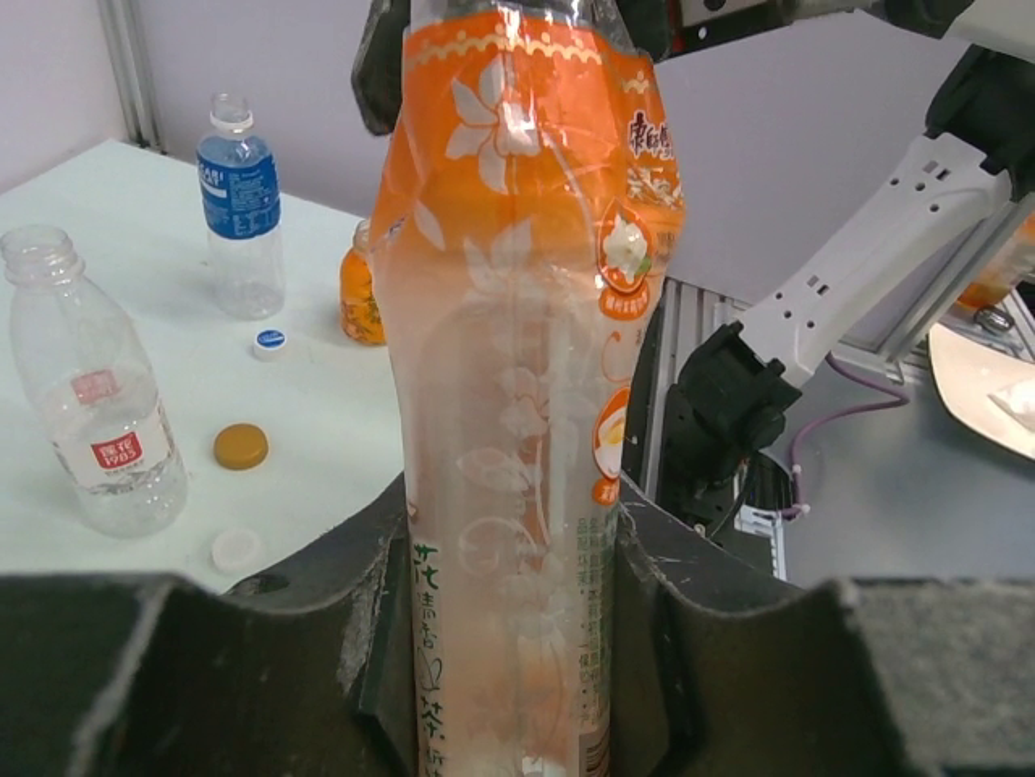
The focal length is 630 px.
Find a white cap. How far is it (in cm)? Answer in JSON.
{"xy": [235, 549], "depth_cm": 44.3}
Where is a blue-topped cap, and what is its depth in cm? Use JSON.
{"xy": [267, 340], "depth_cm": 58.2}
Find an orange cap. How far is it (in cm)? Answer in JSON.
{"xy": [241, 445], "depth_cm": 50.0}
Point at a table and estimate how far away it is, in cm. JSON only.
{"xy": [308, 413], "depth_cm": 55.0}
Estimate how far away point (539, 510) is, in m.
0.088
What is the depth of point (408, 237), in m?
0.084
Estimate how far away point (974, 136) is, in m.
0.414
